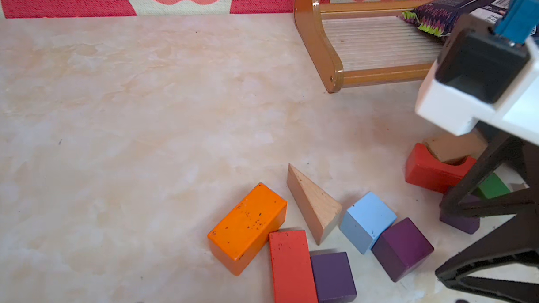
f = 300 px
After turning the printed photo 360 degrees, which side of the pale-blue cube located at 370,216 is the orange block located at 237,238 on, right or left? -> Left
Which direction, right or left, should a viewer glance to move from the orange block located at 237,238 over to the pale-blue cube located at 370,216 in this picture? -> Right
